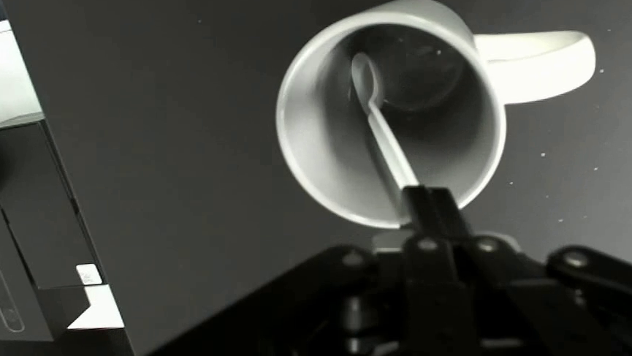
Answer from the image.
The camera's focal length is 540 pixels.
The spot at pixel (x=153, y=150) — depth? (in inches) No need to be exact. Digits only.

15

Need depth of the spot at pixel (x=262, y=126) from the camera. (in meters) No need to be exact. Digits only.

0.35

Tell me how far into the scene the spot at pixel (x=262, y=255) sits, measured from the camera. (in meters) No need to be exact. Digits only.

0.40

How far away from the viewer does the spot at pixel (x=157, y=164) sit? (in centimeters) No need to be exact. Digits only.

39

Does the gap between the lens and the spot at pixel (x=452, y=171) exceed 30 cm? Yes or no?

no

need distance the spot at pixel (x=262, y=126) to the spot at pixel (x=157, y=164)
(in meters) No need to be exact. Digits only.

0.09

